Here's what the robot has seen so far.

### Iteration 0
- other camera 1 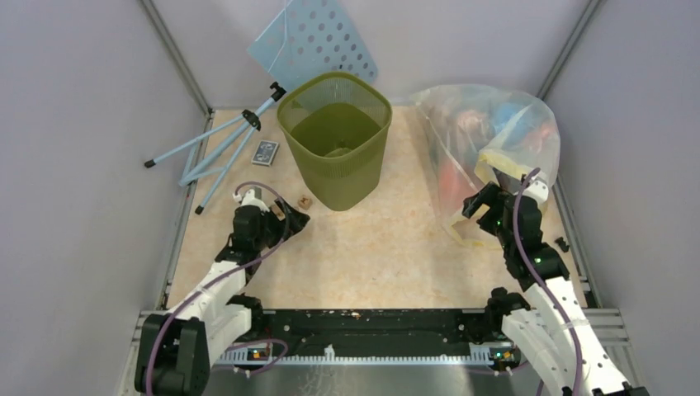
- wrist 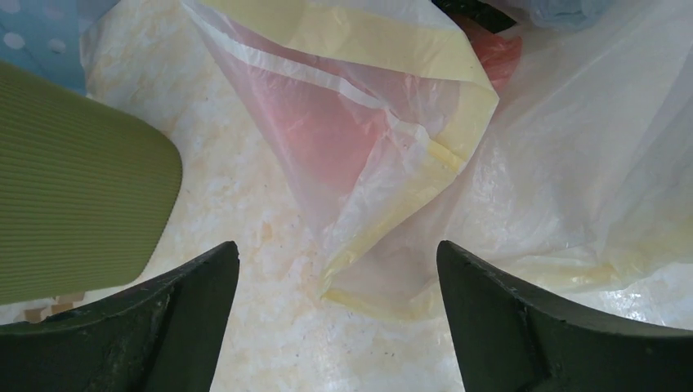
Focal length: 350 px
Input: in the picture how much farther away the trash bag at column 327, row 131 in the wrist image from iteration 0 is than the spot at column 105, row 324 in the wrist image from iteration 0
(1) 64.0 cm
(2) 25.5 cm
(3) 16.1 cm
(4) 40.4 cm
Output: (3)

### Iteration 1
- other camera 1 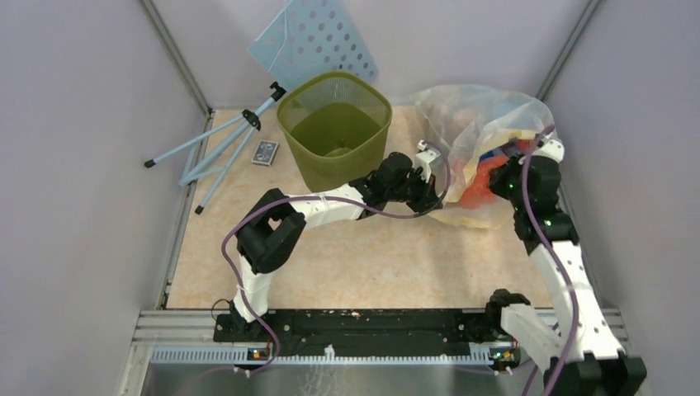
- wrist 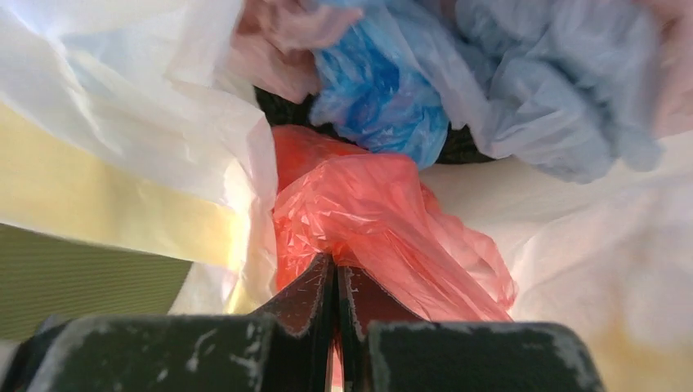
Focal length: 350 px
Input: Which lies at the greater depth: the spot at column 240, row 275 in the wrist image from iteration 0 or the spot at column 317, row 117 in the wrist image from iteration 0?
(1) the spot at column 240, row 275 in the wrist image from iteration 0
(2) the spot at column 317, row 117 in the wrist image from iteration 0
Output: (1)
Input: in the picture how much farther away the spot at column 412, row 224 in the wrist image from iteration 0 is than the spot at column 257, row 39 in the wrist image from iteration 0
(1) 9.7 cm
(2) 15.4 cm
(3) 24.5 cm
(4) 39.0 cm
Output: (1)
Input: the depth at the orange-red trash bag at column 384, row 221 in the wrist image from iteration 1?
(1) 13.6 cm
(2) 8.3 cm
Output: (1)
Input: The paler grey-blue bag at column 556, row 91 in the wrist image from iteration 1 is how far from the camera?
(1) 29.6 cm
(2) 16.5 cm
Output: (2)
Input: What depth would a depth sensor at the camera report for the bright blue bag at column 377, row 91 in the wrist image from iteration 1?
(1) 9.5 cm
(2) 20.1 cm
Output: (2)
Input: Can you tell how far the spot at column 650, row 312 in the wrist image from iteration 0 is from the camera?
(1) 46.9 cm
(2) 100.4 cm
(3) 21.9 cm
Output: (3)
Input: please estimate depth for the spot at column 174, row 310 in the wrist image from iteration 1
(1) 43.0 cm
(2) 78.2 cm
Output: (1)
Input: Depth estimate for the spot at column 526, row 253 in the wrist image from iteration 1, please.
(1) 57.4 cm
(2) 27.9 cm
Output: (2)
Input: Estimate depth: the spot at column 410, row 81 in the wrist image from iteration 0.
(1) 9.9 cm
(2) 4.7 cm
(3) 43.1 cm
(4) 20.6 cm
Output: (4)
